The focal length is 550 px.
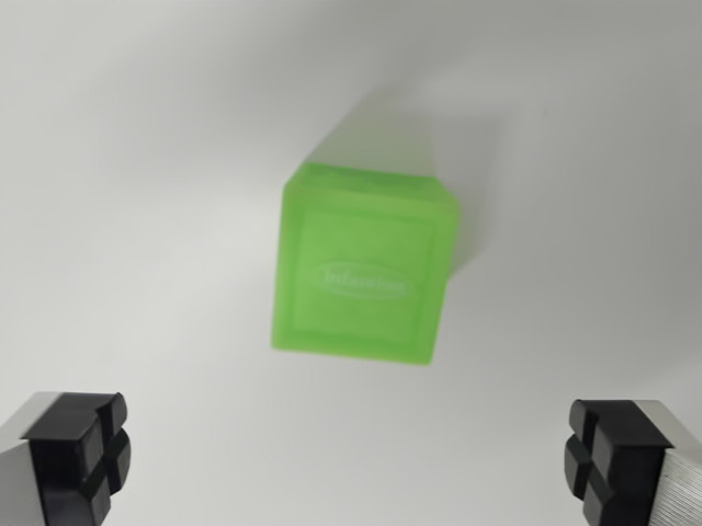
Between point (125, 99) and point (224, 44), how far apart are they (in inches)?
1.67

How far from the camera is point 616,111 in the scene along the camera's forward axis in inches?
8.15

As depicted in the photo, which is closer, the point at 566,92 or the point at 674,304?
the point at 566,92

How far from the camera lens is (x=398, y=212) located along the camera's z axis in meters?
0.169

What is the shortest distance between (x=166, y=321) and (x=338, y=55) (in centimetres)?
12.8

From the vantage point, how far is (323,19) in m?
0.199

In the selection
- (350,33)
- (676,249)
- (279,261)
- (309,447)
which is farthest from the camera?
(309,447)

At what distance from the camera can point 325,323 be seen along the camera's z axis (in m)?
0.178

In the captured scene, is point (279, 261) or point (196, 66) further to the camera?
point (196, 66)

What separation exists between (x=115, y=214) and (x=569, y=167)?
0.177 meters

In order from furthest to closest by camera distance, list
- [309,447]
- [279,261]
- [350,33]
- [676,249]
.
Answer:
[309,447] → [676,249] → [350,33] → [279,261]

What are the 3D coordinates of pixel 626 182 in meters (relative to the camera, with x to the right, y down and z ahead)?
(0.103, -0.032, 0.215)

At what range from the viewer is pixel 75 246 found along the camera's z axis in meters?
0.224

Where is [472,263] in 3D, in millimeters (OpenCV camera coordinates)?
(46, -1, 225)

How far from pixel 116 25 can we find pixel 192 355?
131 millimetres

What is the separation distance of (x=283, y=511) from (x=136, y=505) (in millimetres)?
68

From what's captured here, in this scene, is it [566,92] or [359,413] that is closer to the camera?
[566,92]

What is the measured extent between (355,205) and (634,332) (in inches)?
5.52

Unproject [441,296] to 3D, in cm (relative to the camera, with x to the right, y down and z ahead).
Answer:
(2.6, 1.0, 17.7)

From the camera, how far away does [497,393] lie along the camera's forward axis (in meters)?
0.242

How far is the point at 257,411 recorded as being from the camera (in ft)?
0.805

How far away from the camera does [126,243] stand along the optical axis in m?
0.223

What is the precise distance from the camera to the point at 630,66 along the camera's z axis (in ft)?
0.665
